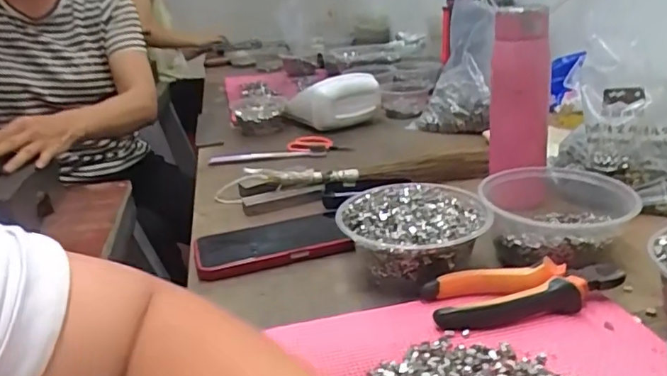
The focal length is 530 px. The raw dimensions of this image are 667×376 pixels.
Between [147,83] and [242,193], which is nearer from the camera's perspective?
[242,193]

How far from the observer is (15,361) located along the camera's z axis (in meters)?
0.203

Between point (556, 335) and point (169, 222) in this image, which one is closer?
point (556, 335)

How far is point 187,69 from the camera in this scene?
2028 mm

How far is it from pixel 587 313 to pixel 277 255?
0.911 feet

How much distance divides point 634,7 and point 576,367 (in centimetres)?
68.6

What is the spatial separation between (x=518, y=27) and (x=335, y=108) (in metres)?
0.450

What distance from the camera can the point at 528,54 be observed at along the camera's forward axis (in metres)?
0.557

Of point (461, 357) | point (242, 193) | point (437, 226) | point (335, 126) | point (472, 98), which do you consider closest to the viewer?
point (461, 357)

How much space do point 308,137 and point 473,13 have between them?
0.346m

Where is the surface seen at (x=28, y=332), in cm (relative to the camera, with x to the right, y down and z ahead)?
(-11.8, 5.6, 20.8)

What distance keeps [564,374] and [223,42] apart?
6.578 feet

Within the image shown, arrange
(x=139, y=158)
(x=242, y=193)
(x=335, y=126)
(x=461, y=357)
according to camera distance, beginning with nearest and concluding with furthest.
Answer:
(x=461, y=357) → (x=242, y=193) → (x=335, y=126) → (x=139, y=158)

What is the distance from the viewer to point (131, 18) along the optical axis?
1.096 m

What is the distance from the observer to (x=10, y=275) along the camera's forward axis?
0.705 ft

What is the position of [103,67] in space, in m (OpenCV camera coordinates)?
(-0.454, -0.239, 1.056)

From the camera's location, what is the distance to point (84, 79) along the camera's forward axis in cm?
107.4

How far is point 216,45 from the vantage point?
2131mm

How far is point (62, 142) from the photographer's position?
2.567ft

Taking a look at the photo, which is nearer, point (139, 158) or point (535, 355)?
point (535, 355)

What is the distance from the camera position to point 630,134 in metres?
0.564

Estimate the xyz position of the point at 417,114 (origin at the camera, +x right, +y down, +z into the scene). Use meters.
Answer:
(0.159, -0.138, 1.007)

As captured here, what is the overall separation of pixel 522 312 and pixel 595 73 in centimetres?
32.5
